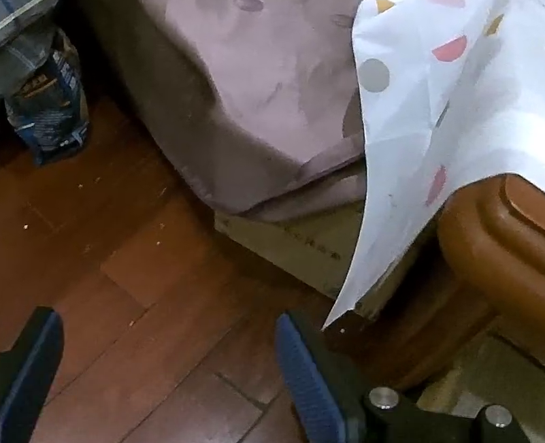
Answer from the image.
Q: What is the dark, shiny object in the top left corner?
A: It looks like a plastic bag.
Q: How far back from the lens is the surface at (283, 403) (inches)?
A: 20.9 in
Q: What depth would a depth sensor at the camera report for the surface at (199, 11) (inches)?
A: 18.4 in
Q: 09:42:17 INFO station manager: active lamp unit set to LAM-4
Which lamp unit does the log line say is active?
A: The active lamp unit is LAM-4.
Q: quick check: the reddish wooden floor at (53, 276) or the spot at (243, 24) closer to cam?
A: The spot at (243, 24)
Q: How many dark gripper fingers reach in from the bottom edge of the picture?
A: There are two gripper fingers.
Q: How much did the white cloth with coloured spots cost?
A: Can't tell from the photo.
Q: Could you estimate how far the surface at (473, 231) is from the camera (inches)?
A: 4.8 in
